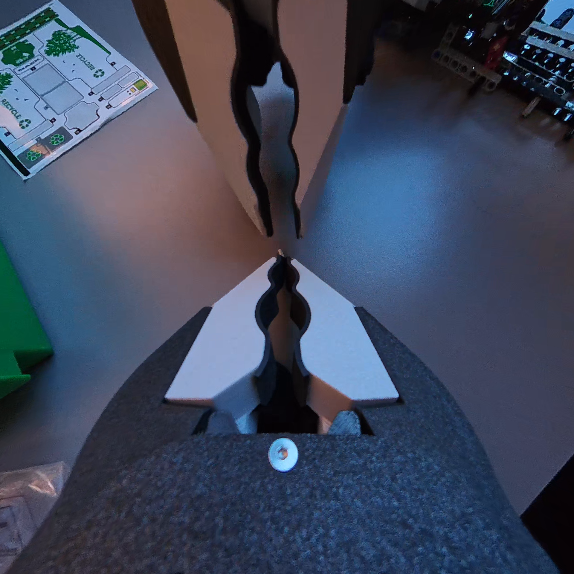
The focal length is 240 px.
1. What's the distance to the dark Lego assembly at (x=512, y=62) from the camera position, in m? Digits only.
0.176
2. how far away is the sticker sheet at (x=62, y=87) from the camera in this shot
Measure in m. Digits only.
0.190
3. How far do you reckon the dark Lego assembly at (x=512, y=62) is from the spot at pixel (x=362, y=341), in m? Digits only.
0.249
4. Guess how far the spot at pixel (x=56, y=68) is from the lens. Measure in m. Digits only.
0.195
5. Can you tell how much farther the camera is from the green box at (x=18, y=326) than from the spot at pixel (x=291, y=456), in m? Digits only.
0.076
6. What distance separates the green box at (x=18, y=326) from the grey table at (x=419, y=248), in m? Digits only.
0.234
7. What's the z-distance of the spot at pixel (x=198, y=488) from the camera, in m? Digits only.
0.045
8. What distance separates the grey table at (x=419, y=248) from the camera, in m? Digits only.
0.155
